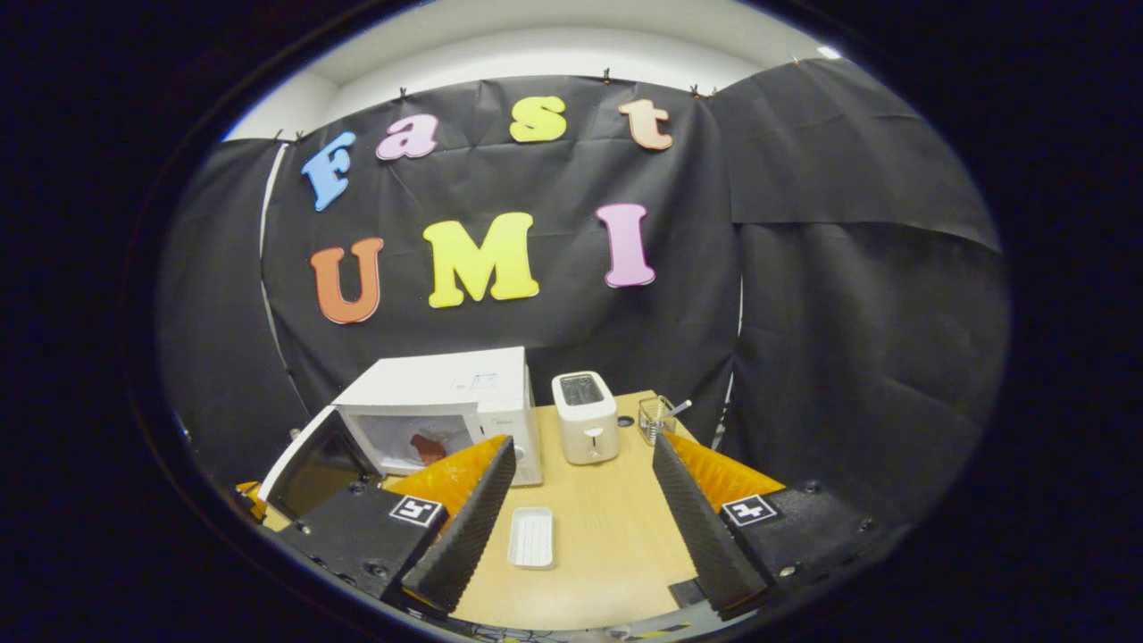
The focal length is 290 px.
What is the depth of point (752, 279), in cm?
90.7
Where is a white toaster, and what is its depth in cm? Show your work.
Location: (584, 417)
Endpoints: (559, 422), (617, 412)
Apparent size = √((617 − 559)² + (422 − 412)²) = 59 px
True size ≈ 12.1 cm
Depth = focal length × true size / apparent size = 290 × 12.1 / 59 = 59.5 cm
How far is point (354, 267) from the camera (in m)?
0.716
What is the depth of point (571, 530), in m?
0.400
